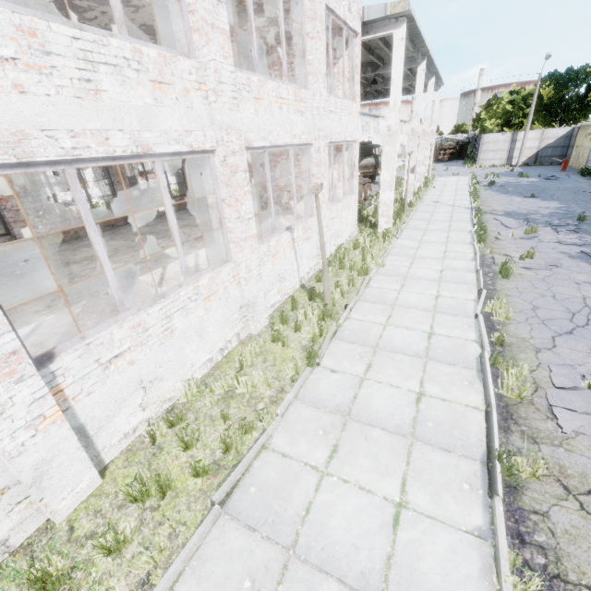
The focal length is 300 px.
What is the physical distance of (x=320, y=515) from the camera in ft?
11.8

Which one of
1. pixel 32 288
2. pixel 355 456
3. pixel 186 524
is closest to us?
pixel 186 524

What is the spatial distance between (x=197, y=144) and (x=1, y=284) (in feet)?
25.0

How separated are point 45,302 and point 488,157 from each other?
149ft

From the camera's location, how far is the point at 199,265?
27.8 ft

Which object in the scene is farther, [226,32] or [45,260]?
[45,260]

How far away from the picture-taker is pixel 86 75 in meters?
3.48

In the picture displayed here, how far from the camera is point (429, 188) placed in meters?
25.2

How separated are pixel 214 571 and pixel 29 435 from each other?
2.55 meters

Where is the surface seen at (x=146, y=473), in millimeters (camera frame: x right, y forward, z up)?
(-2054, 4070, -2449)

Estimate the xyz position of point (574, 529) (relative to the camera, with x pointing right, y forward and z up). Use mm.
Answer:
(3113, 3293, -2609)

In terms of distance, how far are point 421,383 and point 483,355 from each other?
1490 mm

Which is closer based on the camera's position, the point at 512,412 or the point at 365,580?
the point at 365,580

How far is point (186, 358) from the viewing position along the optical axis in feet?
18.2

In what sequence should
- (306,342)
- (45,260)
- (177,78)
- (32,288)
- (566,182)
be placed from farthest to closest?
(566,182)
(45,260)
(32,288)
(306,342)
(177,78)

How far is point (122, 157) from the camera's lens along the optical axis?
4098mm

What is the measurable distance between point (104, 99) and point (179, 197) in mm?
14799

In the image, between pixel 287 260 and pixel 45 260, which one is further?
pixel 45 260

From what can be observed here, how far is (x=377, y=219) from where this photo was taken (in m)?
16.1

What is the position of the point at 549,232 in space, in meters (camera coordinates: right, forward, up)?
(10.81, 12.55, 2.69)

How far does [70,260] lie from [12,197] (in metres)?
3.68

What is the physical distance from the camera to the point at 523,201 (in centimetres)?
1812

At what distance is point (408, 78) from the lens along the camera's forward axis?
71.2 ft
